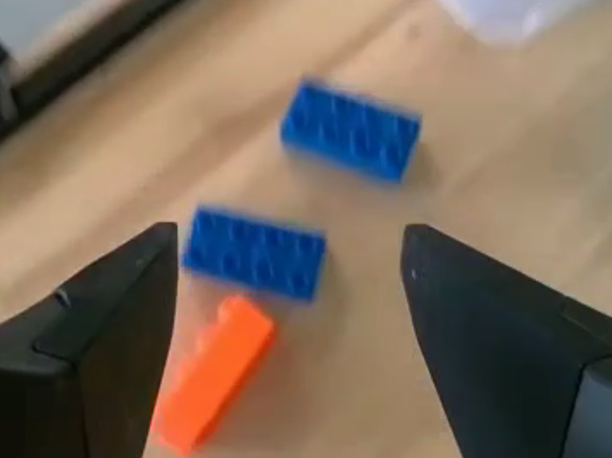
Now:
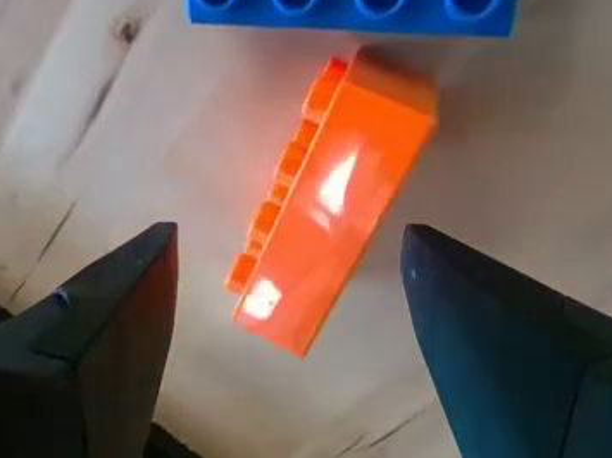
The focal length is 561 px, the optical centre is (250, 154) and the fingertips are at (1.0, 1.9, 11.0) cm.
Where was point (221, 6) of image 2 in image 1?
[197, 260]
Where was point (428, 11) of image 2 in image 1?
[281, 283]
